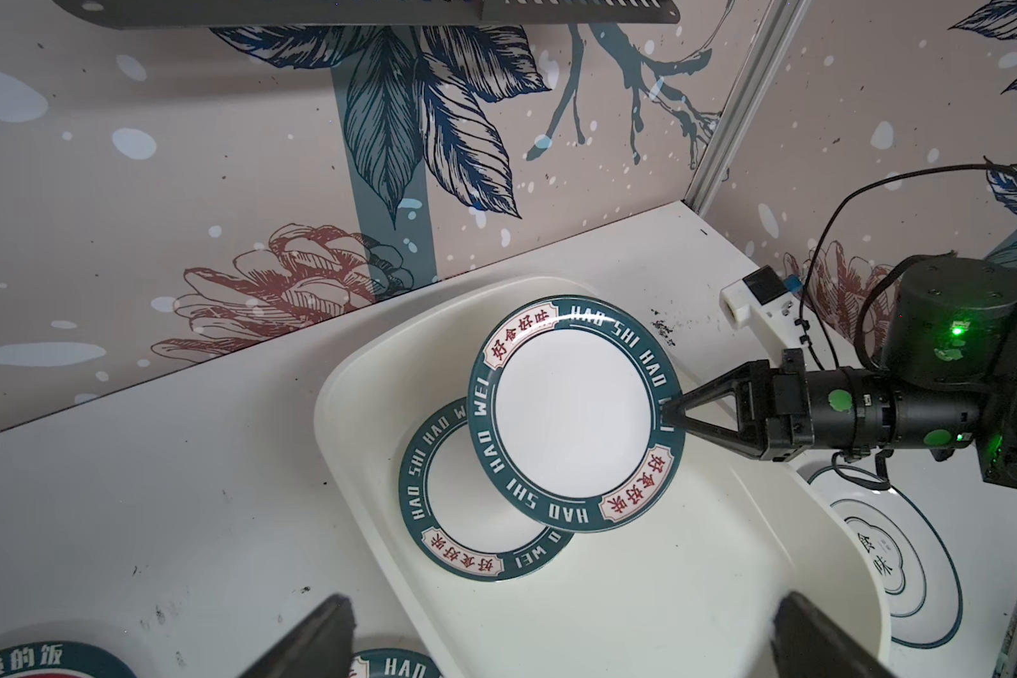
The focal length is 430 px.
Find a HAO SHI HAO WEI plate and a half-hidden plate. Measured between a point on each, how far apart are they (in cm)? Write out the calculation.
HAO SHI HAO WEI plate: at (580, 451), depth ~ 34.3 cm
Half-hidden plate: at (890, 526), depth ~ 50.4 cm
Difference across the image ~ 38.8 cm
Depth difference = 50.4 - 34.3 = 16.1 cm
Distance = sqrt(difference across the image**2 + depth difference**2) = sqrt(38.8**2 + 16.1**2) = 42.0 cm
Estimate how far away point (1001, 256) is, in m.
0.56
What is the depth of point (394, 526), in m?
0.40
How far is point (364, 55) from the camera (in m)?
0.39
